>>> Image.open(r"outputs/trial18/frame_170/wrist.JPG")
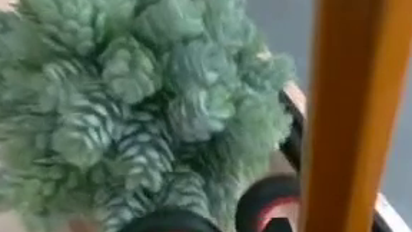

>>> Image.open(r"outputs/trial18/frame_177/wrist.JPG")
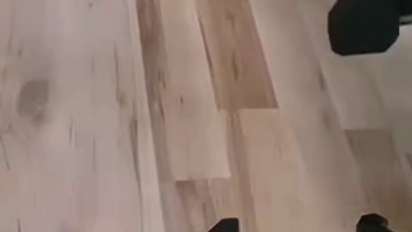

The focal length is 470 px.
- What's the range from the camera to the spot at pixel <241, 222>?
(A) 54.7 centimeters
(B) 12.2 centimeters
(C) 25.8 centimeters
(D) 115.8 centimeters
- C
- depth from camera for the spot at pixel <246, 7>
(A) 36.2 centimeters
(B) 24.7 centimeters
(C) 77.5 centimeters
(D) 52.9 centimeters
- A
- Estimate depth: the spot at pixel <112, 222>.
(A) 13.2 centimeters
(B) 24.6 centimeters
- B
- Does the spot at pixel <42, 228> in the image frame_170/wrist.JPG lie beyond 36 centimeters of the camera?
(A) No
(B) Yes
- A
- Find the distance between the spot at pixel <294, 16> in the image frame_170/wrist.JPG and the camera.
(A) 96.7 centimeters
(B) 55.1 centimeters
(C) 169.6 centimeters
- C
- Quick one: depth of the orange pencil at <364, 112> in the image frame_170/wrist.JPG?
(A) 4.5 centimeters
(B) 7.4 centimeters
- A
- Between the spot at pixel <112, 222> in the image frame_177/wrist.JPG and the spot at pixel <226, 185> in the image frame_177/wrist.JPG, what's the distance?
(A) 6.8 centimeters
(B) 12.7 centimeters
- A
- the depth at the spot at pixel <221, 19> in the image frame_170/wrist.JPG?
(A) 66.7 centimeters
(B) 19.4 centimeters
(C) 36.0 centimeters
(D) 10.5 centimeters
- B
